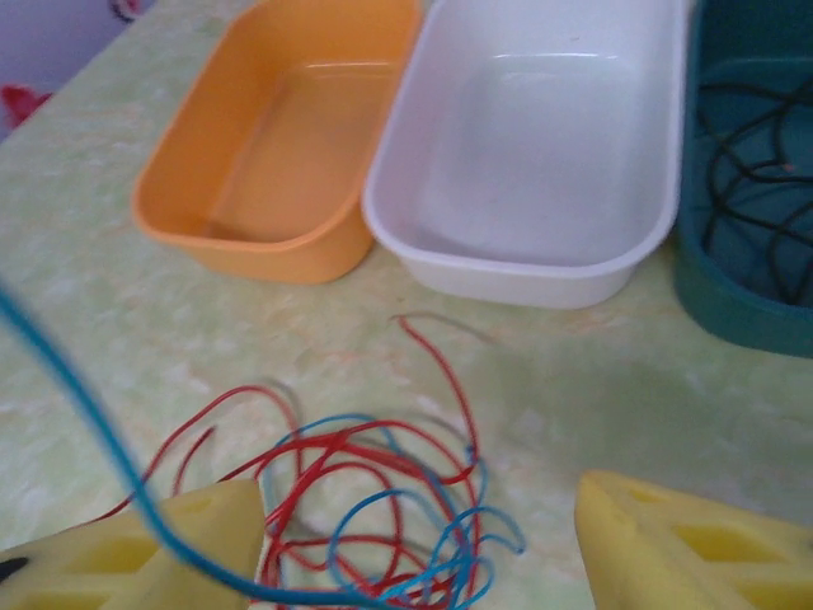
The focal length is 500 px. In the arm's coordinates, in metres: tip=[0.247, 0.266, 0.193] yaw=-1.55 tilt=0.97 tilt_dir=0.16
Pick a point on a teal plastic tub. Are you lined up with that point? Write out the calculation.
Teal plastic tub: pixel (746, 89)
Going straight down, the gripper lands at: (495, 553)
Error right in the image ≈ 0.199 m
Error up in the image ≈ 0.273 m
Image right, in the arm's axes = (cos(yaw), sin(yaw)) = (cos(-1.55), sin(-1.55)) = (0.021, -1.000)
Image up, in the arm's axes = (-sin(yaw), cos(yaw)) = (1.000, 0.021)
Move = error right × image right + error up × image up = 0.199 × (0.021, -1.000) + 0.273 × (1.000, 0.021) = (0.277, -0.193) m
Target = tip + move = (0.247, 0.266) + (0.277, -0.193) = (0.524, 0.073) m
Distance to move = √(0.277² + (-0.193)²) = 0.338 m
Lined up (within 0.02 m)? 0.338 ≥ 0.02, so no
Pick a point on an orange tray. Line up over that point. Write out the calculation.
Orange tray: pixel (249, 184)
Going straight down, the gripper lands at: (495, 553)
Error right in the image ≈ -0.165 m
Error up in the image ≈ 0.267 m
Image right, in the arm's axes = (cos(yaw), sin(yaw)) = (cos(-1.55), sin(-1.55)) = (0.021, -1.000)
Image up, in the arm's axes = (-sin(yaw), cos(yaw)) = (1.000, 0.021)
Move = error right × image right + error up × image up = -0.165 × (0.021, -1.000) + 0.267 × (1.000, 0.021) = (0.264, 0.171) m
Target = tip + move = (0.247, 0.266) + (0.264, 0.171) = (0.511, 0.437) m
Distance to move = √(0.264² + 0.171²) = 0.315 m
Lined up before the move (within 0.02 m)? 0.315 ≥ 0.02, so no
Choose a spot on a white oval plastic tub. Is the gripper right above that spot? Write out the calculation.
White oval plastic tub: pixel (524, 181)
Going straight down, the gripper lands at: (495, 553)
Error right in the image ≈ 0.044 m
Error up in the image ≈ 0.227 m
Image right, in the arm's axes = (cos(yaw), sin(yaw)) = (cos(-1.55), sin(-1.55)) = (0.021, -1.000)
Image up, in the arm's axes = (-sin(yaw), cos(yaw)) = (1.000, 0.021)
Move = error right × image right + error up × image up = 0.044 × (0.021, -1.000) + 0.227 × (1.000, 0.021) = (0.228, -0.039) m
Target = tip + move = (0.247, 0.266) + (0.228, -0.039) = (0.475, 0.227) m
Distance to move = √(0.228² + (-0.039)²) = 0.231 m
Lined up (within 0.02 m)? 0.231 ≥ 0.02, so no
